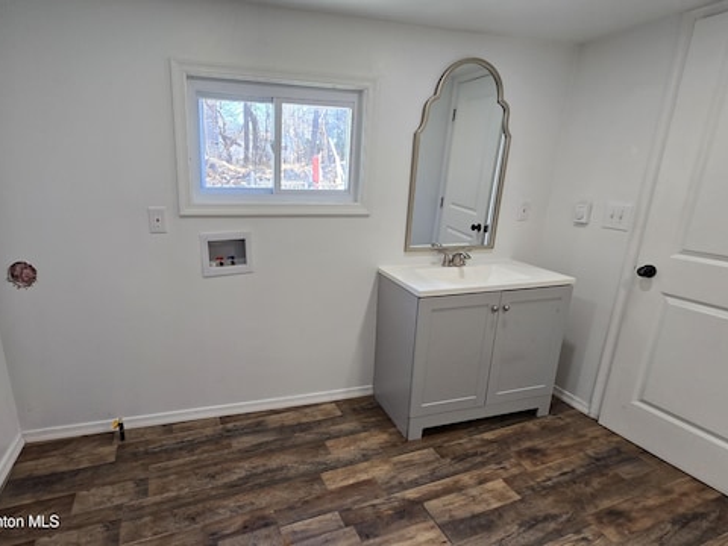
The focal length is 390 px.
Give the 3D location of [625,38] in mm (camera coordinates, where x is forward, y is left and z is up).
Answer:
(2153, -1305, 1192)

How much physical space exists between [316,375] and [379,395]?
398 mm

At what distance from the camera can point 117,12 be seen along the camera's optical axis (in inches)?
59.1

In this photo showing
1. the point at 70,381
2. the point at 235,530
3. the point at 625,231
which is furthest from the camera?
the point at 625,231

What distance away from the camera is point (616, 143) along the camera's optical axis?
2225mm

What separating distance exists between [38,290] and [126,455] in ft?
2.90

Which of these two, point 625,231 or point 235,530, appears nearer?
point 235,530

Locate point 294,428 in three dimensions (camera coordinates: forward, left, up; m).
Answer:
(2.08, 0.39, -0.84)

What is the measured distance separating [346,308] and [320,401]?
59 cm

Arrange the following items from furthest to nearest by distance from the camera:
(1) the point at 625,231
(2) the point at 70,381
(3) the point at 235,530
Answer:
(1) the point at 625,231, (2) the point at 70,381, (3) the point at 235,530

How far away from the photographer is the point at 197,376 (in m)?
2.02

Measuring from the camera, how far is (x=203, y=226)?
1.83m

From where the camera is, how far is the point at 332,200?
2132 mm

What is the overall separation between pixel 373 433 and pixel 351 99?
5.81ft

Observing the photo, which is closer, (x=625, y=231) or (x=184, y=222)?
(x=184, y=222)

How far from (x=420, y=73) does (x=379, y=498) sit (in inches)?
80.9

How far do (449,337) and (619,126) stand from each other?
1426 millimetres

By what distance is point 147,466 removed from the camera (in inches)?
66.8

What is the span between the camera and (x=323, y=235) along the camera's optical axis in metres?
2.09

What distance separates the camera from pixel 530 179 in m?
2.50

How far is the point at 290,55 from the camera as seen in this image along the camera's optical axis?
1.81 metres

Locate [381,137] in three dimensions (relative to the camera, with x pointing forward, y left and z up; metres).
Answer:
(2.07, -0.08, 0.72)

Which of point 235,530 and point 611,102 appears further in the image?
point 611,102
